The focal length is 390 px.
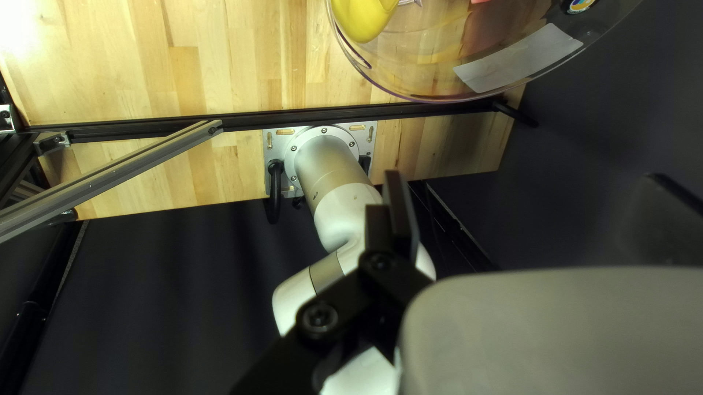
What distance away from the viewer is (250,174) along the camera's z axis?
627mm

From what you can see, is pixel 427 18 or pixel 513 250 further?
pixel 513 250

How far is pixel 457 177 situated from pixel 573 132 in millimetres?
299

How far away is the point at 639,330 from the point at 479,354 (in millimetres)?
28

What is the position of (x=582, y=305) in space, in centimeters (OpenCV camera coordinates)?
(4.3, 2.0, 7.1)

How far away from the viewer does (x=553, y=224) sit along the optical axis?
678 mm

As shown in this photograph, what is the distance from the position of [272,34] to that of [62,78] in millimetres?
261

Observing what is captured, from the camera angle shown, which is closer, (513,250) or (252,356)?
(252,356)

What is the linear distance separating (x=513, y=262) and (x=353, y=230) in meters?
0.48

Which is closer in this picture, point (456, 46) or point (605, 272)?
point (605, 272)

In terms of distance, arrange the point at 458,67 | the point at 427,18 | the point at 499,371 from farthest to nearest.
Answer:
the point at 427,18, the point at 458,67, the point at 499,371

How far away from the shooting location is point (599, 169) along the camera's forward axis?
599mm

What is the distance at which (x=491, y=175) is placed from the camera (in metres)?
0.81

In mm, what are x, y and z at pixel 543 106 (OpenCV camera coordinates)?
(343, -157, 685)

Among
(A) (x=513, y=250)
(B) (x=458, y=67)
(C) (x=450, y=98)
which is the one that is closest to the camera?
(C) (x=450, y=98)

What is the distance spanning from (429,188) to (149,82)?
69.7 centimetres

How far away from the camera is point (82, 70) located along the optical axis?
0.47 meters

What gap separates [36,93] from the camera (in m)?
0.47

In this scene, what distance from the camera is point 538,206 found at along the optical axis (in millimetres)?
706

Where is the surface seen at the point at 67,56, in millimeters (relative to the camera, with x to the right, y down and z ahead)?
(-334, -166, 462)

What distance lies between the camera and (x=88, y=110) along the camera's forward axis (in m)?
0.50

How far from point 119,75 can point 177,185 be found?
17.5cm

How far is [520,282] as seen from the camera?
0.08 meters
